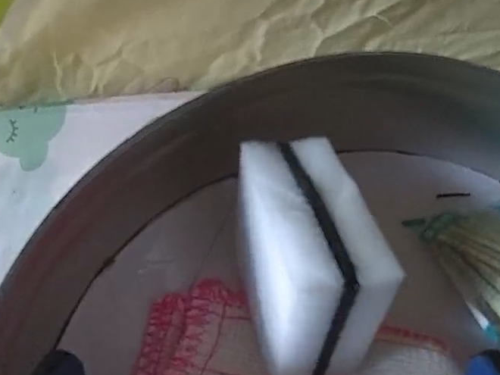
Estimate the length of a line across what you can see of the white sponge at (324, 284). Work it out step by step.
Physical span: about 7.0 cm
Edges: (291, 143), (346, 373)
Span in pixels = sqrt((346 - 291)^2 + (373 - 143)^2) = 236 px
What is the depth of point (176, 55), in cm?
20.1
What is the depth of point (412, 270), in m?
0.18
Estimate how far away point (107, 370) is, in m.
0.14
